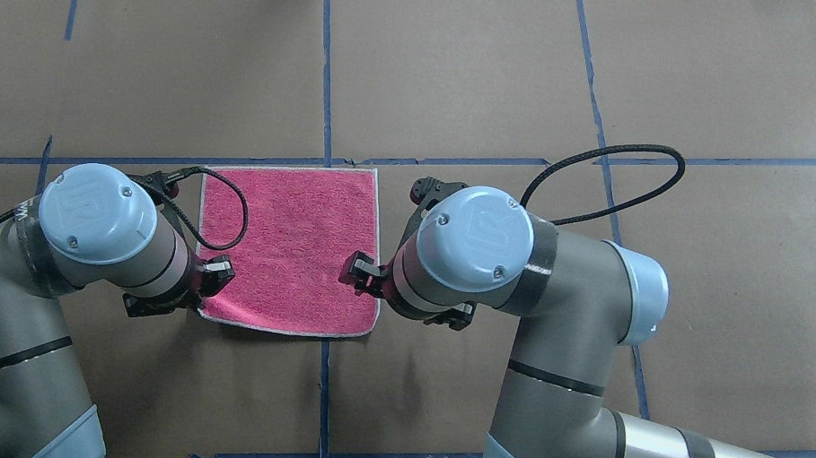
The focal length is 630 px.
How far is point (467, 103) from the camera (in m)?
0.933
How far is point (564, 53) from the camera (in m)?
0.970
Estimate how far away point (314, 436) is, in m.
0.765
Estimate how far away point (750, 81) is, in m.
0.946
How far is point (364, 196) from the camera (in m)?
0.876
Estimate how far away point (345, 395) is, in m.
0.786
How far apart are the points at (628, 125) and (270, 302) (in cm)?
58.3
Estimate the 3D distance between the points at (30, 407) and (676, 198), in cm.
83.9
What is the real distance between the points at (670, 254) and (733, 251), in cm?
8.9
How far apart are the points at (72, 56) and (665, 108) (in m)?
0.893
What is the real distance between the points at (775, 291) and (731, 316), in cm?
7.1
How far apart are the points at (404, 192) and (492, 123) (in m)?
0.175
